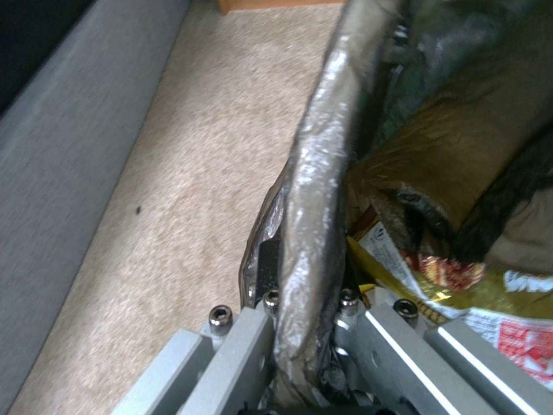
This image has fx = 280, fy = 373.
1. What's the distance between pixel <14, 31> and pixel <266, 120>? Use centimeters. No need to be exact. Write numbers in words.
forty-one centimetres
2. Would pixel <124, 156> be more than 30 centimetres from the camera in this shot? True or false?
true
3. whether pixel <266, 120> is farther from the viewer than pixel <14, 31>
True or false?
true
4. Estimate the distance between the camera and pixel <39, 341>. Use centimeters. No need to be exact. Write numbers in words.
forty-eight centimetres
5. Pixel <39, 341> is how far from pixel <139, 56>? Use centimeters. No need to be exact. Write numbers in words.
forty-seven centimetres
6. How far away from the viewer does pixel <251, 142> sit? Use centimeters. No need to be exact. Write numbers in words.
fifty-seven centimetres
